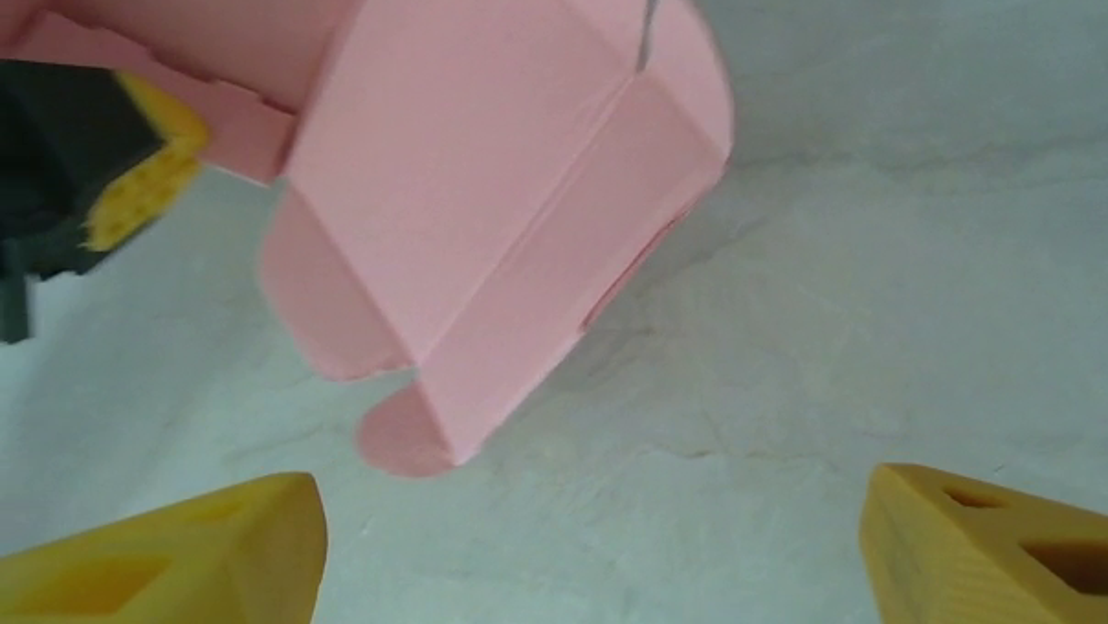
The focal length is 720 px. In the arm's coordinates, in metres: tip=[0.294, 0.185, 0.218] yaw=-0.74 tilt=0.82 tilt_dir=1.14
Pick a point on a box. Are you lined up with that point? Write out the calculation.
Box: pixel (459, 144)
Spot straight below the gripper: (754, 479)
Gap right in the image ≈ -0.074 m
Gap up in the image ≈ 0.105 m
Image right, in the arm's axes = (cos(yaw), sin(yaw)) = (cos(-0.74), sin(-0.74)) = (0.738, -0.674)
Image up, in the arm's axes = (-sin(yaw), cos(yaw)) = (0.674, 0.738)
Move = gap right × image right + gap up × image up = -0.074 × (0.738, -0.674) + 0.105 × (0.674, 0.738) = (0.016, 0.127) m
Goal = tip + move = (0.294, 0.185) + (0.016, 0.127) = (0.310, 0.312) m
Distance to move = √(0.016² + 0.127²) = 0.128 m
Lined up (within 0.02 m)? 0.128 ≥ 0.02, so no
